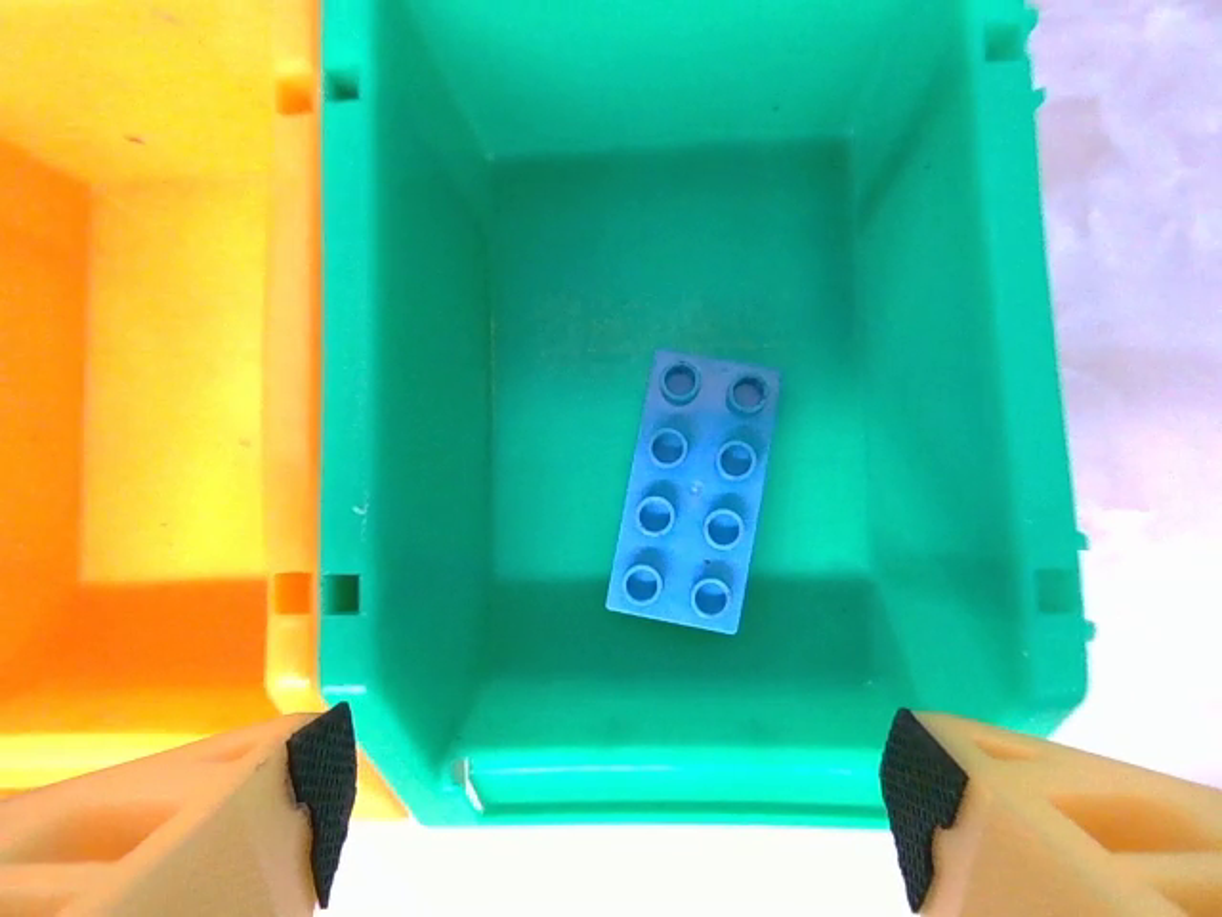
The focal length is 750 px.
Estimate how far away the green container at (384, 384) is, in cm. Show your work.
Actual span ≈ 12.0 cm
Opposite edges: (323, 413), (1064, 413)
Span in pixels = 1064 - 323 = 741 px
Depth = focal length × actual span / span in pixels = 750 × 12.0 / 741 = 12.1 cm
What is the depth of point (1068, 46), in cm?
19.7
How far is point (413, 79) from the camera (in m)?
0.150
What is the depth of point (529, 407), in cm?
20.2
